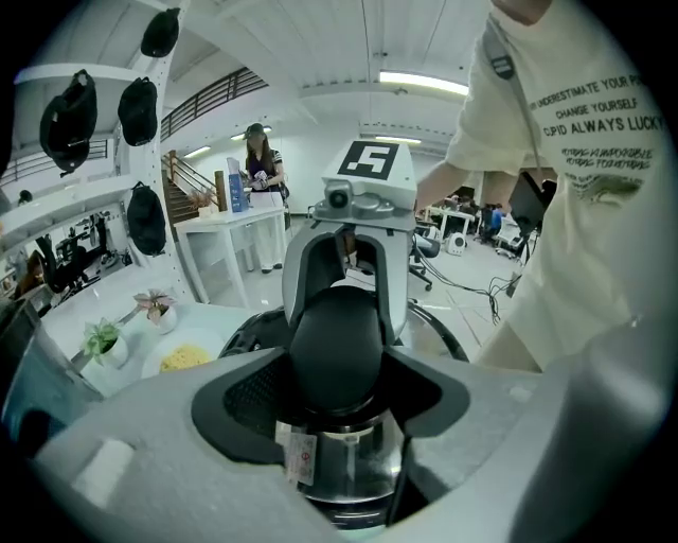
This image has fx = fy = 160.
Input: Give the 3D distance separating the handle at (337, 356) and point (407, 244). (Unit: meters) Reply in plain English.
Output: I get 0.11 metres.
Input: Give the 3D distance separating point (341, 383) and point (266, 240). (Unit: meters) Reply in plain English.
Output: I get 1.90 metres.
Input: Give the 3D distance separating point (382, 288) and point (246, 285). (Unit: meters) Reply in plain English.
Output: I get 1.78 metres.
